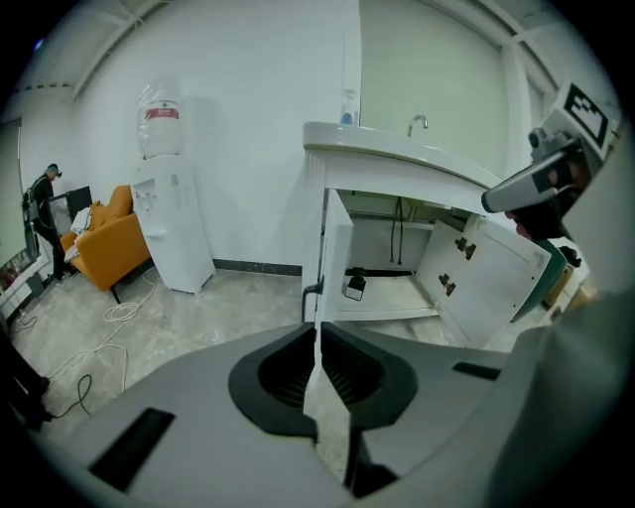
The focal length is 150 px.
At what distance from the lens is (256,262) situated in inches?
41.10

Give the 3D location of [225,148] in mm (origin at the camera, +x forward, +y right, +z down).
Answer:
(697, -545, -618)

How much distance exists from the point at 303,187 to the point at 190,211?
735 mm

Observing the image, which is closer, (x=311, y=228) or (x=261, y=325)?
(x=311, y=228)

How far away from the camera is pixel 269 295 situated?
90.1 centimetres

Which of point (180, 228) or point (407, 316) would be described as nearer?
point (407, 316)

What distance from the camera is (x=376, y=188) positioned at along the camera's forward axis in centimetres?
35.0

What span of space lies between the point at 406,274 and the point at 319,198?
100.9 centimetres

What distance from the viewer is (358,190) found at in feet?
1.162

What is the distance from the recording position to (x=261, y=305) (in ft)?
2.724

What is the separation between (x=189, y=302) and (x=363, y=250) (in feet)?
3.994

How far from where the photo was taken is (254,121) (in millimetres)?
636

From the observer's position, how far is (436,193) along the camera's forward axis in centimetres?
34.4

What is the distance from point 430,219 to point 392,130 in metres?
0.637

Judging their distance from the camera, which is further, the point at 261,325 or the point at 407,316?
the point at 261,325

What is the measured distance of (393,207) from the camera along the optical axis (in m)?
0.837

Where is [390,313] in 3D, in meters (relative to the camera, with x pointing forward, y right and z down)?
(0.584, 0.312, 0.261)
